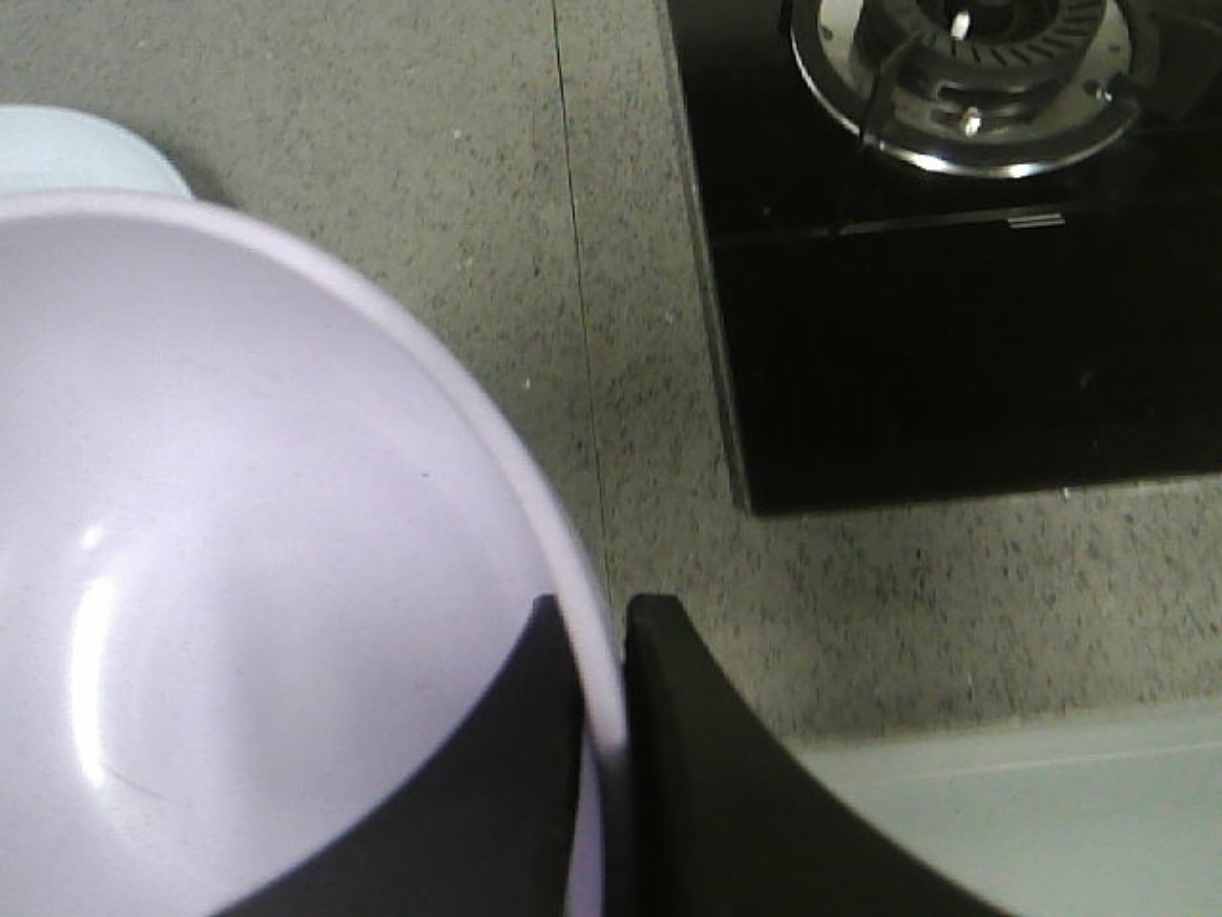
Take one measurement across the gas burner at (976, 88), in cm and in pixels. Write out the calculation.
True size ≈ 13.8 cm
Edge pixels: (812, 88), (1108, 88)
Size in pixels = 1108 − 812 = 296 px
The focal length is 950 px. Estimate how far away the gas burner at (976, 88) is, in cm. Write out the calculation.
Depth = focal length × true size ÷ size in pixels = 950 × 13.8 ÷ 296 = 44.3 cm
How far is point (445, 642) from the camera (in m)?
0.15
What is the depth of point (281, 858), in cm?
15.5
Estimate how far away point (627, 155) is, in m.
0.46
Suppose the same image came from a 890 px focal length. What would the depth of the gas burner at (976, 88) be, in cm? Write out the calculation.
Depth = focal length × true size ÷ size in pixels = 890 × 13.8 ÷ 296 = 41.5 cm
